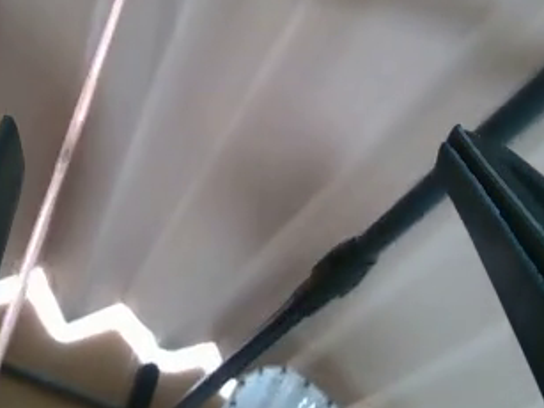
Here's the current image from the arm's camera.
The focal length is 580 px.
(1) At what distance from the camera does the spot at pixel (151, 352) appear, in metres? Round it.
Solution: 1.09 metres
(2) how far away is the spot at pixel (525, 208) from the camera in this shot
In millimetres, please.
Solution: 134 millimetres
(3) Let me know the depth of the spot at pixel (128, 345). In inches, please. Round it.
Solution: 42 inches
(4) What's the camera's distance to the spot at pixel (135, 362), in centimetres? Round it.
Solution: 107 centimetres
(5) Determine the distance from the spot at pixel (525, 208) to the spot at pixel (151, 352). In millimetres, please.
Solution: 1040 millimetres
